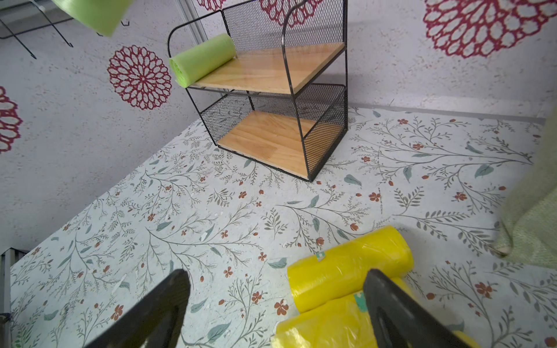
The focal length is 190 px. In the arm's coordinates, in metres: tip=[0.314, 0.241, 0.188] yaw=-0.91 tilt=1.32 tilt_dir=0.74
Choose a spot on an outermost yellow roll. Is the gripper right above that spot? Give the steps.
Outermost yellow roll: pixel (325, 276)
Where the gripper would land: (316, 338)
Offset right in the image: about 0.016 m
Offset up in the image: about 0.051 m
Image right, in the arm's axes = (cos(yaw), sin(yaw)) = (cos(-0.91), sin(-0.91)) = (0.614, -0.790)
Image up, in the arm's axes = (-sin(yaw), cos(yaw)) = (0.790, 0.614)
Move = offset right * image right + offset up * image up = 0.016 * (0.614, -0.790) + 0.051 * (0.790, 0.614) = (0.050, 0.019) m
New position = tip + move = (0.314, 0.241) + (0.050, 0.019) = (0.364, 0.260) m
Distance to move = sqrt(0.050^2 + 0.019^2) = 0.053 m
Lined up (within 0.02 m)? 0.053 >= 0.02, so no
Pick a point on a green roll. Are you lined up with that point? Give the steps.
Green roll: pixel (196, 62)
Where the gripper would land: (316, 338)
Offset right in the image: about -0.158 m
Offset up in the image: about 0.380 m
Image right, in the arm's axes = (cos(yaw), sin(yaw)) = (cos(-0.91), sin(-0.91)) = (0.614, -0.790)
Image up, in the arm's axes = (-sin(yaw), cos(yaw)) = (0.790, 0.614)
Move = offset right * image right + offset up * image up = -0.158 * (0.614, -0.790) + 0.380 * (0.790, 0.614) = (0.203, 0.358) m
New position = tip + move = (0.314, 0.241) + (0.203, 0.358) = (0.517, 0.599) m
Distance to move = sqrt(0.203^2 + 0.358^2) = 0.412 m
Lined up (within 0.02 m)? 0.412 >= 0.02, so no
